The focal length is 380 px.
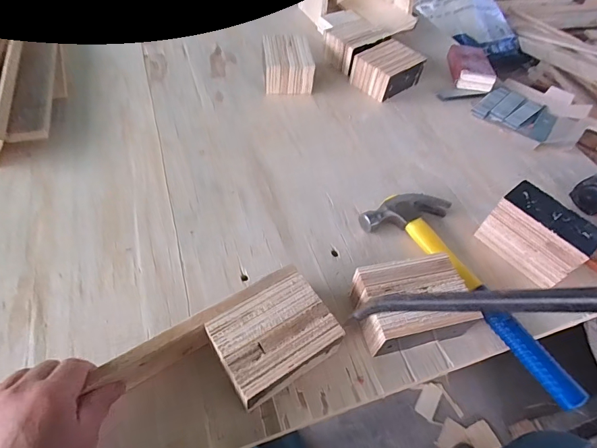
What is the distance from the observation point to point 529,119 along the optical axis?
0.758 metres

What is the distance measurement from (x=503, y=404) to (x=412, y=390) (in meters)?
0.239

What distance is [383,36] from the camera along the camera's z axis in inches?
32.19

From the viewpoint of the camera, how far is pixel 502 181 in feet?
2.149

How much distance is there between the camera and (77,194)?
57.3 cm

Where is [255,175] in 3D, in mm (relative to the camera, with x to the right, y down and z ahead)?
(-70, -79, 620)

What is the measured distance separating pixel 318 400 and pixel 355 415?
0.674 meters

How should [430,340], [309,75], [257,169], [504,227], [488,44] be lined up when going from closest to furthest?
[430,340]
[504,227]
[257,169]
[309,75]
[488,44]

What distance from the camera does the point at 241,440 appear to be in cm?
39.4

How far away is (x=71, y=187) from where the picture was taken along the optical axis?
58.0 cm

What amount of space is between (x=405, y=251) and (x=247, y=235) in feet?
0.741

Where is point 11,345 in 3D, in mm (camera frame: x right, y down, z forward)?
(-323, 136, 429)

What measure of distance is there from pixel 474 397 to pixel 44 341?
1041 millimetres

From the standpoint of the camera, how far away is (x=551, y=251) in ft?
1.603

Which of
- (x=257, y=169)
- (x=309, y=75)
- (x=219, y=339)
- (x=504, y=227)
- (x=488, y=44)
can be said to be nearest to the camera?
(x=219, y=339)

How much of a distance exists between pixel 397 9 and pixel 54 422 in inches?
40.52

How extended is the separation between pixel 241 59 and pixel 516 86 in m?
0.597

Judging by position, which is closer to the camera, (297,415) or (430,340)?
(297,415)

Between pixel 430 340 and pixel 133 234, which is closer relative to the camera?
pixel 430 340

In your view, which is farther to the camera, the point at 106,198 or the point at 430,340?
the point at 106,198

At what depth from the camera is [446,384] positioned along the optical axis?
42.05 inches

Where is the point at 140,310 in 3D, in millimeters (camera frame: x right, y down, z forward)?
(-193, 105, 466)

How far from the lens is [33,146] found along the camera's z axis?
623 millimetres
